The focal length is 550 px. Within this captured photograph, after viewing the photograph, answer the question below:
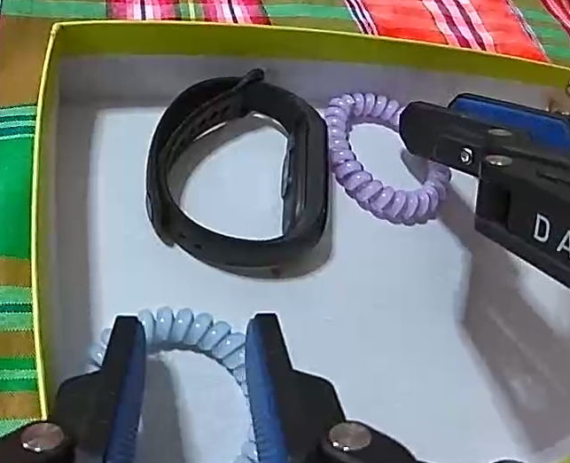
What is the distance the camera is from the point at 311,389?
0.097 m

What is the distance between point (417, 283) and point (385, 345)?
26 millimetres

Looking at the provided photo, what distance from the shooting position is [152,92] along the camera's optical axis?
17.1 cm

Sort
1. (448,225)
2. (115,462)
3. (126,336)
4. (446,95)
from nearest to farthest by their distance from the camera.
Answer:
1. (115,462)
2. (126,336)
3. (448,225)
4. (446,95)

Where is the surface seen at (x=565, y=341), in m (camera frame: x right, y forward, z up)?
(0.109, 0.188, -0.043)

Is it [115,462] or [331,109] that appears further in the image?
[331,109]

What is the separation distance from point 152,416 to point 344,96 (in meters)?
0.131

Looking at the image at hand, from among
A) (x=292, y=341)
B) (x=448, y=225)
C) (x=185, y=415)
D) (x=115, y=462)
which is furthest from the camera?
(x=448, y=225)

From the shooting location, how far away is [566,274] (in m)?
0.103

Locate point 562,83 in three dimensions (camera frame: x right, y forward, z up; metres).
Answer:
(0.137, 0.233, 0.067)

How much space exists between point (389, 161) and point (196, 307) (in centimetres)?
9.3

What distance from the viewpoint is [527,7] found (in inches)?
12.34

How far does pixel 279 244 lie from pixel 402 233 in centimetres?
5.4

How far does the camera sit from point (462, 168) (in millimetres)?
161

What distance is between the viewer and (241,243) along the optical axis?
0.486ft

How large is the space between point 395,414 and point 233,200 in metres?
0.082

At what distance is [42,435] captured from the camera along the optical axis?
0.076 metres

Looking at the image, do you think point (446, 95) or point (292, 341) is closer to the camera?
point (292, 341)

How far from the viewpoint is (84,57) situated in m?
0.153

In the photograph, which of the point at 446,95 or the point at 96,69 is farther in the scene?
the point at 446,95

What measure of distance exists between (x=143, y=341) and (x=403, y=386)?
82 mm

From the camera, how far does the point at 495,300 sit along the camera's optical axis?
0.606 feet

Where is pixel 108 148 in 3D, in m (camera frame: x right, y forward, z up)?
(-0.055, 0.162, 0.026)
